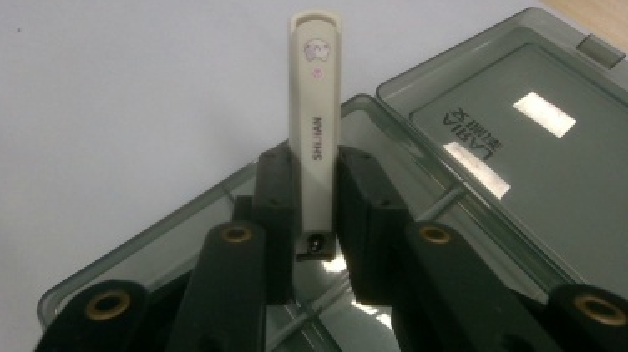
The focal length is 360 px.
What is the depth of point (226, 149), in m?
0.18
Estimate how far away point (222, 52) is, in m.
0.21
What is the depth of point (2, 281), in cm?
14.9
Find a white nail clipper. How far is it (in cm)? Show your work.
Location: (316, 29)
Edges: (314, 10), (314, 257)
Size in pixels = 257 - 10 = 247 px
Physical size: about 6.0 cm
Distance = focal length * physical size / size in pixels = 360 * 6.0 / 247 = 8.7 cm
